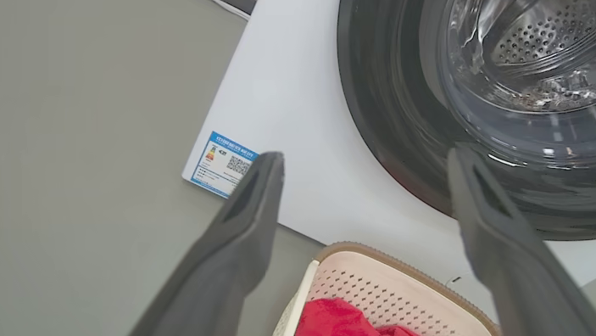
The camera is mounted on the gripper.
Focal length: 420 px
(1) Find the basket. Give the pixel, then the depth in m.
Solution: (409, 301), 0.61 meters
